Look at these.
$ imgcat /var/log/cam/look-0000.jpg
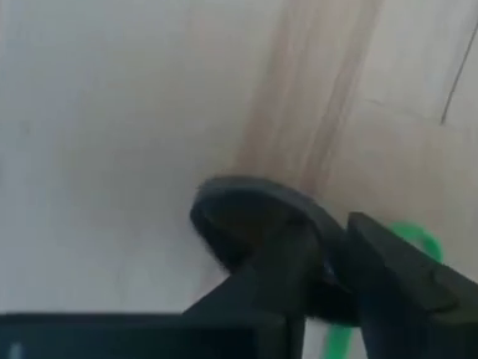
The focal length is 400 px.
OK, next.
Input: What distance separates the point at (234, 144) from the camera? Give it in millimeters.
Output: 109
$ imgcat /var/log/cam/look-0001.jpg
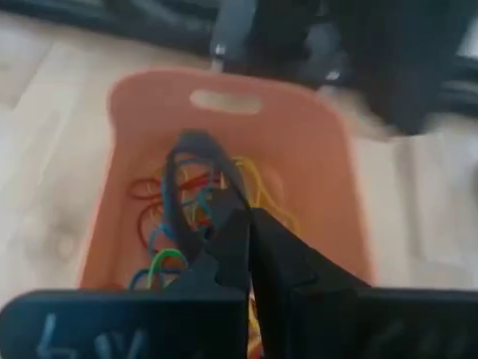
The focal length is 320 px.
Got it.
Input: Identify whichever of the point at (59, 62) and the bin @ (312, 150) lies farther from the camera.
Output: point at (59, 62)
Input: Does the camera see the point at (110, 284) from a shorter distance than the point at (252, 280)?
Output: Nope.
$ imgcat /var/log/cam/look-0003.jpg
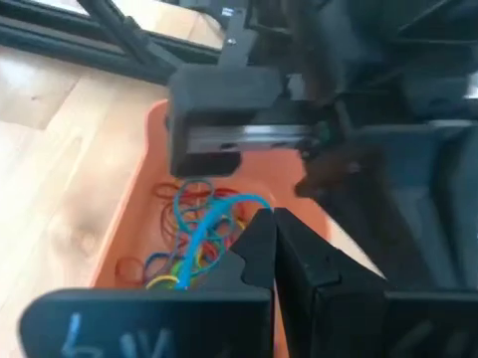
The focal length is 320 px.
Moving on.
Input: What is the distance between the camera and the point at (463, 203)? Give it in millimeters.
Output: 114
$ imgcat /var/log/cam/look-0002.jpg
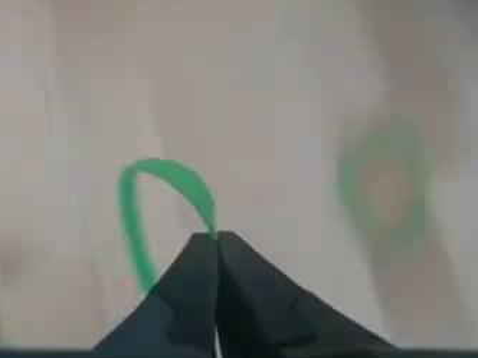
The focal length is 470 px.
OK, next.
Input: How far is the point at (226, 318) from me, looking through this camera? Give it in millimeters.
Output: 81
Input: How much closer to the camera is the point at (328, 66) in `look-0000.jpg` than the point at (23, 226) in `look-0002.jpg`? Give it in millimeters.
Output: 118
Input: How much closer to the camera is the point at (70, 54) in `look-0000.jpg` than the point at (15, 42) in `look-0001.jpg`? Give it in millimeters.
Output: 180
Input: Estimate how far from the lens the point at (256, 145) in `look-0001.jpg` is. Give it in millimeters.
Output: 245
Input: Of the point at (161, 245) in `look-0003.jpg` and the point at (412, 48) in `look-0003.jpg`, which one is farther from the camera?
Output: point at (161, 245) in `look-0003.jpg`
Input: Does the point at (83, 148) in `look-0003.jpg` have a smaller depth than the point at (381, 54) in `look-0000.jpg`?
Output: Nope.
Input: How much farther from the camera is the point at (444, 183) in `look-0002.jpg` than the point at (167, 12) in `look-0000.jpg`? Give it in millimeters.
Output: 185
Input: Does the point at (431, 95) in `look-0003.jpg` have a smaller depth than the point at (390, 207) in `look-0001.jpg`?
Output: Yep.
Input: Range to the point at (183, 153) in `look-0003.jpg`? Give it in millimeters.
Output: 117
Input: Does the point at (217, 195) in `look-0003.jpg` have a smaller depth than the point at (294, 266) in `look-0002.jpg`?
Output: Nope.
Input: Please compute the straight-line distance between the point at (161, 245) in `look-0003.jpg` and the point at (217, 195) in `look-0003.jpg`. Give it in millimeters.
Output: 68
